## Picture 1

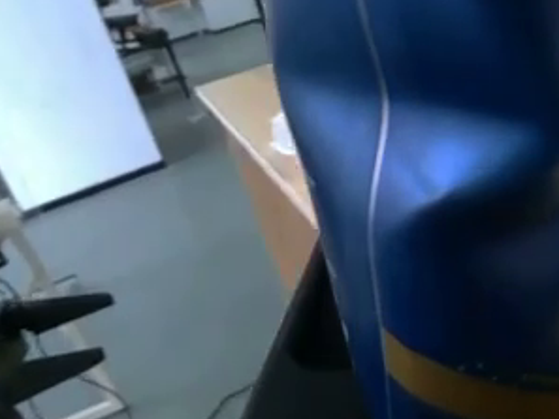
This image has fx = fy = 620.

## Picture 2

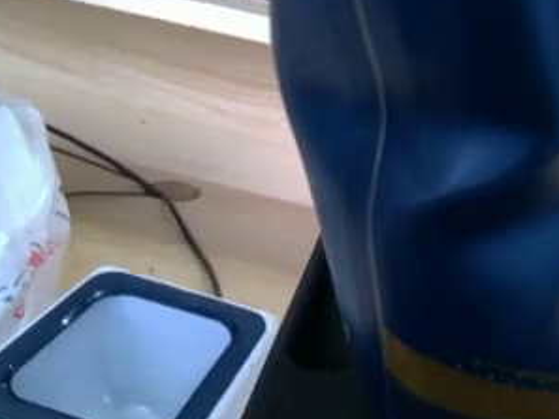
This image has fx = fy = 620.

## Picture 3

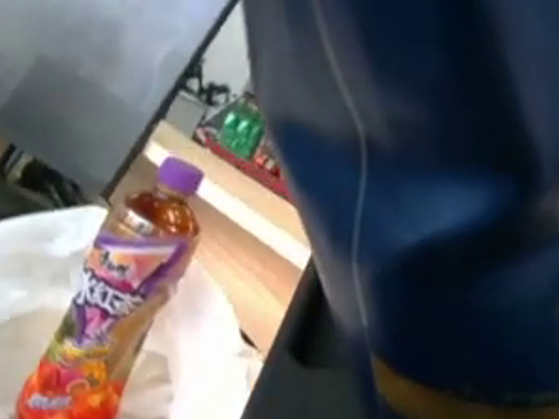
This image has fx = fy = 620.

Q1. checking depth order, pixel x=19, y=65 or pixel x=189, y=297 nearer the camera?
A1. Pixel x=189, y=297 is nearer.

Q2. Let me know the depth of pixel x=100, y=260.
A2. Roughly 17.7 inches from the viewpoint.

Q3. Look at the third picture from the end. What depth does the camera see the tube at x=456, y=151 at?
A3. The camera is 1.8 inches from the tube at x=456, y=151.

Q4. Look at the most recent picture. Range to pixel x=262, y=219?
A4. Estimated at 24.3 inches.

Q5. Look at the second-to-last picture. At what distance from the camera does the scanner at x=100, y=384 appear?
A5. About 10.2 inches.

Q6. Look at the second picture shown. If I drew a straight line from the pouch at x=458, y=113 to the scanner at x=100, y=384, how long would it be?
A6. Best guess: 9.5 inches.

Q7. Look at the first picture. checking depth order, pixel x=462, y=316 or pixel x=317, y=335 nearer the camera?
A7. Pixel x=462, y=316 is closer.

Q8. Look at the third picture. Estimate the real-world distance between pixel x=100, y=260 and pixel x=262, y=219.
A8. It comes to 7.8 inches.

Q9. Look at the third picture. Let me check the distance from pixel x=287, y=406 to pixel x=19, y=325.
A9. approx 20.8 inches

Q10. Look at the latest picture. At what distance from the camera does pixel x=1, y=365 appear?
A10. The camera is 21.0 inches from pixel x=1, y=365.

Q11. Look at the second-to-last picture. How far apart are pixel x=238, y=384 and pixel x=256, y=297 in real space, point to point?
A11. It's about 7.3 inches.

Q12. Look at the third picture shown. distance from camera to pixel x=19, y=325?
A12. It's about 21.8 inches away.

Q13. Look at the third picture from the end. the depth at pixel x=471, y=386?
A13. Pixel x=471, y=386 sits about 2.3 inches away.

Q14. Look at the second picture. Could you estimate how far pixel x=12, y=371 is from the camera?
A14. 10.2 inches or so.

